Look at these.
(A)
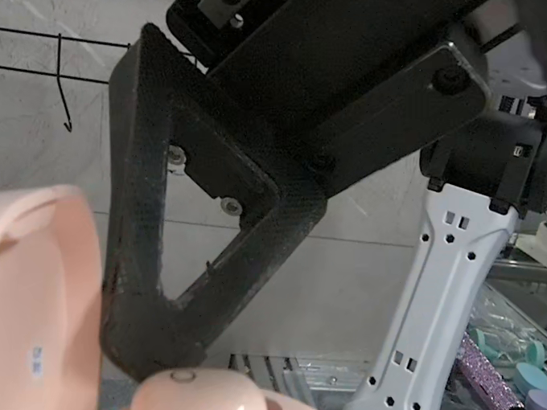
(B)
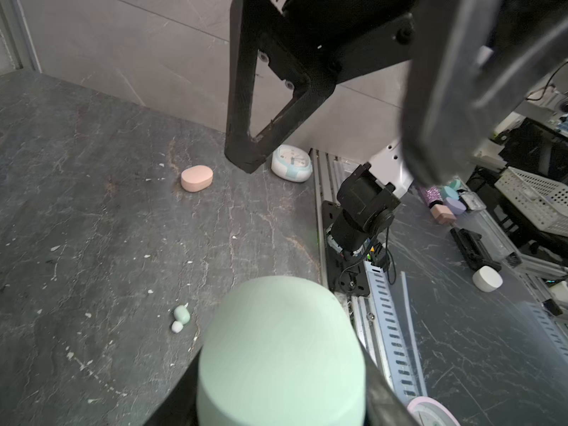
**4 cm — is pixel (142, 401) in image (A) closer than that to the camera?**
no

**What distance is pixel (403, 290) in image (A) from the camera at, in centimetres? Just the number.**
42.9

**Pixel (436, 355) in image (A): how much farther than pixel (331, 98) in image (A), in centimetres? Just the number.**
27.0

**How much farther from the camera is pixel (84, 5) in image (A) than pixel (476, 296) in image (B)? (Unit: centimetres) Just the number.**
8.4

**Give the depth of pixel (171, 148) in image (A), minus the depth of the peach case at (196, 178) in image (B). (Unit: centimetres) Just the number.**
-29.1

